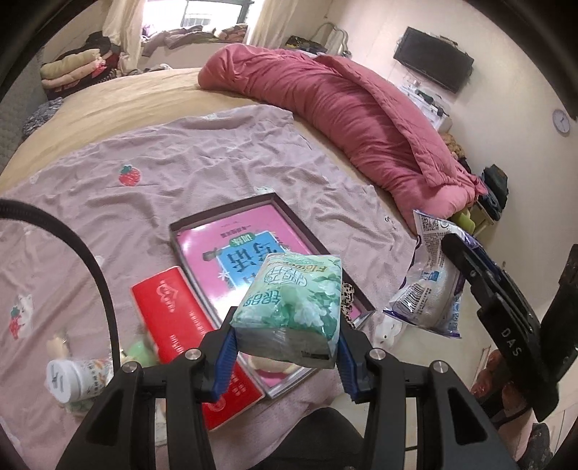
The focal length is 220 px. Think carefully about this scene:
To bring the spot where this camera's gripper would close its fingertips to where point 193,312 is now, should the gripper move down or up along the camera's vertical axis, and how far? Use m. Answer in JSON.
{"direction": "down", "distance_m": 0.030}

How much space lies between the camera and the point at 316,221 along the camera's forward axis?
46.8 centimetres

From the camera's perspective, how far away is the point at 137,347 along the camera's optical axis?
20.6cm

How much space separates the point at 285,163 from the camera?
562mm

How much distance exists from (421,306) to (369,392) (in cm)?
10.9

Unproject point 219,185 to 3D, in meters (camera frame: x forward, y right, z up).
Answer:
(0.458, -0.148, 0.147)

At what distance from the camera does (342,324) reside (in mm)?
100

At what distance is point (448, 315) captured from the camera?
0.133 meters

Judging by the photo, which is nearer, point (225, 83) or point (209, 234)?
point (209, 234)

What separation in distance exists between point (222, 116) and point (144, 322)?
2.112ft

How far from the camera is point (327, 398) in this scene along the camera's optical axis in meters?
0.278

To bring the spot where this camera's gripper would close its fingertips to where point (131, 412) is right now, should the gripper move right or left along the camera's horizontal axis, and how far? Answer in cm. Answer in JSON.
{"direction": "left", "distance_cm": 4.8}

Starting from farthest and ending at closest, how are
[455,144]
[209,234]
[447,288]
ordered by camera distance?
[455,144] → [209,234] → [447,288]

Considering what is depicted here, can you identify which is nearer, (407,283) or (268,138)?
(407,283)

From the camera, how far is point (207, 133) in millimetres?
563

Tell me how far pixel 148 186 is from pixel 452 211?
78.9 centimetres

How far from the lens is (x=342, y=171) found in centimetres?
64.8

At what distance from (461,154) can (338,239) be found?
80.43 inches

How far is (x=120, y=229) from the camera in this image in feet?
1.080

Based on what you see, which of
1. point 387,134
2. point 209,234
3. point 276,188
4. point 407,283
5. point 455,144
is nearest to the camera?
point 407,283

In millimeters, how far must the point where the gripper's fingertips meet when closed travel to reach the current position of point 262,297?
33

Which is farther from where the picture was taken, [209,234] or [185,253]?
[209,234]

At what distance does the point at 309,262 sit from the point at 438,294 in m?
0.106

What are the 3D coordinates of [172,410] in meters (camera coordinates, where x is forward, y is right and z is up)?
(0.047, -0.034, -0.047)

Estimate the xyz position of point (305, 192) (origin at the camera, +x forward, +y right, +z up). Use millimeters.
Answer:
(510, 45, 142)

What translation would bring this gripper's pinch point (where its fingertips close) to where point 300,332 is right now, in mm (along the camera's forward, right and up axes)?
(-40, 6, 1)

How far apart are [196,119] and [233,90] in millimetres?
457
